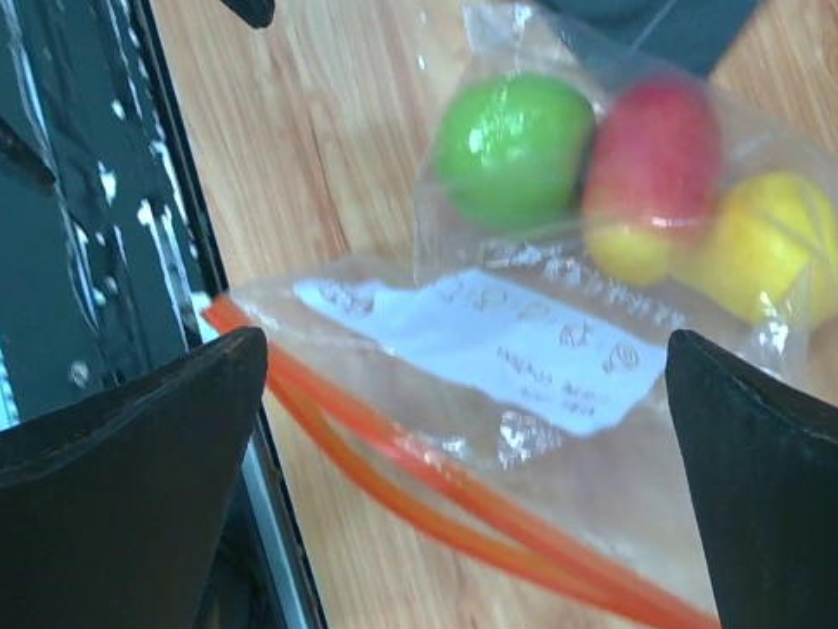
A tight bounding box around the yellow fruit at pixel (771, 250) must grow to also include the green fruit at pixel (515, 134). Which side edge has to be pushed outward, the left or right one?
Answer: left
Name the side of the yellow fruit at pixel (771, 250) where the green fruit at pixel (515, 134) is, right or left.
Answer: left
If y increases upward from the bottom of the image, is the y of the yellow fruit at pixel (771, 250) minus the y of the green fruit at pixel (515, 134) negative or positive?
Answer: negative
